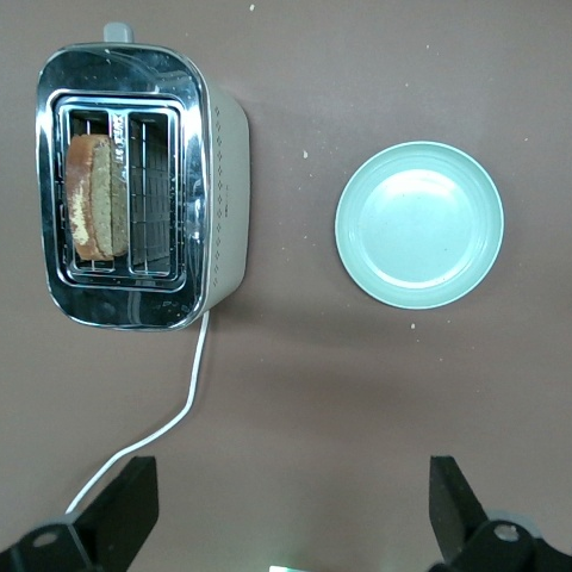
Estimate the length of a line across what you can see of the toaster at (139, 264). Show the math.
Physical size ≈ 21.1 cm
Opposite edges: (45, 271), (246, 258)
Size in pixels = sqrt((246 - 45)^2 + (271 - 258)^2) = 201 px
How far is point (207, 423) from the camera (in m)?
0.64
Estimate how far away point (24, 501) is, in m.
0.68
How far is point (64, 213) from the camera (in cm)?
40.3
